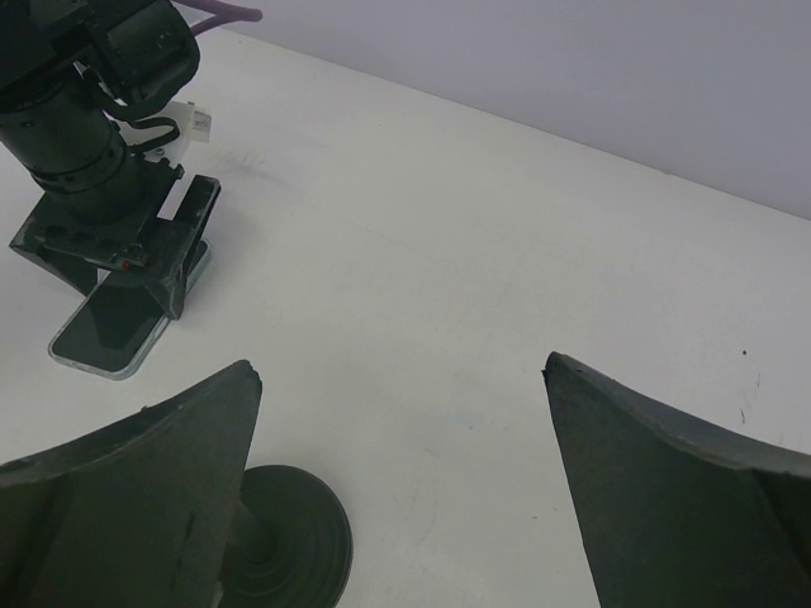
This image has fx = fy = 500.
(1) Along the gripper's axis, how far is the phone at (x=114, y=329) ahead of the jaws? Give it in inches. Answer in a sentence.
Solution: Only counting the approach direction, the phone at (x=114, y=329) is forward of the fingertip plane by 6.5 in.
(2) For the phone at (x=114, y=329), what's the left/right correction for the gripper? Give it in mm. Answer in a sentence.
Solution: The arm's lateral step to align the jaws with the phone at (x=114, y=329) is 243 mm to the left.
